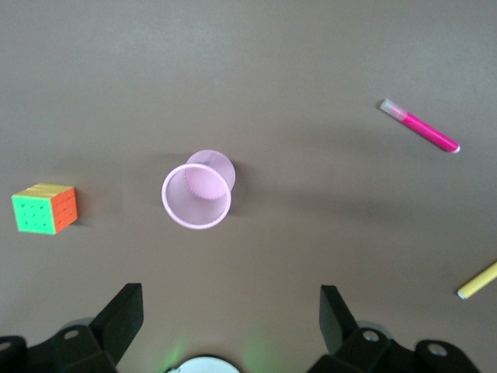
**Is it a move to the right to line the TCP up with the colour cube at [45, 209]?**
no

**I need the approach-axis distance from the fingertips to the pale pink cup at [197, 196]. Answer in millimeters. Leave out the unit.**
324

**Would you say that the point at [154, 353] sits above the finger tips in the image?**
no

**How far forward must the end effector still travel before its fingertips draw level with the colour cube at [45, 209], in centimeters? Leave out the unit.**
29.0

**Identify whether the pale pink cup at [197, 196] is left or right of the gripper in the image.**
left

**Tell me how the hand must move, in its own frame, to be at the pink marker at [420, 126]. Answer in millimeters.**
254 to the right, 130 up, 278 forward

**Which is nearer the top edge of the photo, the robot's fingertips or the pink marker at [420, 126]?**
the pink marker at [420, 126]

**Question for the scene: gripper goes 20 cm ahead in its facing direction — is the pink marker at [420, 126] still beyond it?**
yes

